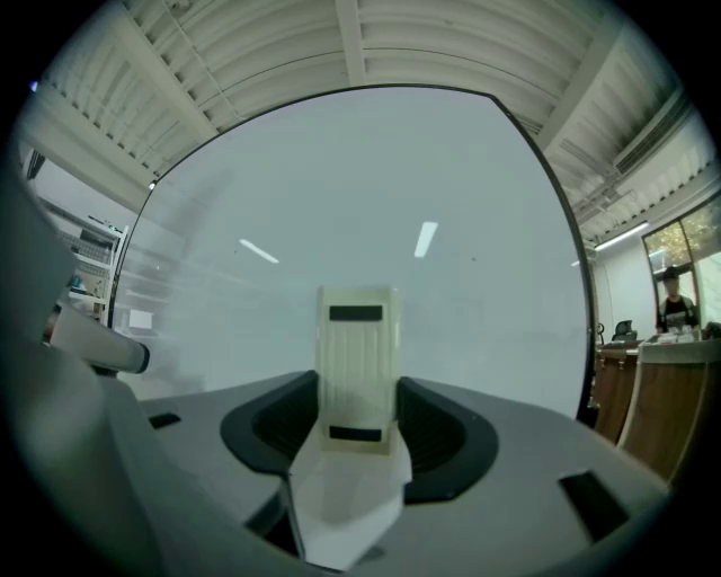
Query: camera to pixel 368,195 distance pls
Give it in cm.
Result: 18.5 cm.
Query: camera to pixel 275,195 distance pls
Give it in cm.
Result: 20.3 cm.
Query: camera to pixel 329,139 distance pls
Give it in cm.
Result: 21.5 cm.
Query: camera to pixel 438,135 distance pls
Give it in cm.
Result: 19.6 cm.
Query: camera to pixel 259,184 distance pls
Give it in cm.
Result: 21.5 cm.
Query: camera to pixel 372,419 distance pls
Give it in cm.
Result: 9.7 cm.
